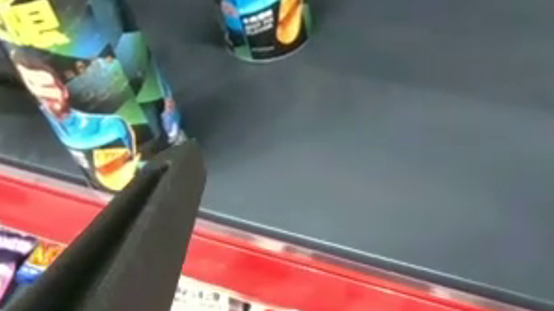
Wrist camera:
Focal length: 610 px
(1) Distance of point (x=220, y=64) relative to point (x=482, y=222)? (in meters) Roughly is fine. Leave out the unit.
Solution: 0.23
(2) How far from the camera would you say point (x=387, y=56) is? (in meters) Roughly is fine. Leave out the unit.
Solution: 0.42
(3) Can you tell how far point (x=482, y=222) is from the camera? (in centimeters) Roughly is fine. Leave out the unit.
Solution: 32
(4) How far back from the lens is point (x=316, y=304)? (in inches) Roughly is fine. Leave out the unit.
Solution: 13
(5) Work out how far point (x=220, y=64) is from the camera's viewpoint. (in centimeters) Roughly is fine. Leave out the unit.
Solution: 45
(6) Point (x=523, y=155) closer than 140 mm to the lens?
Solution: No.
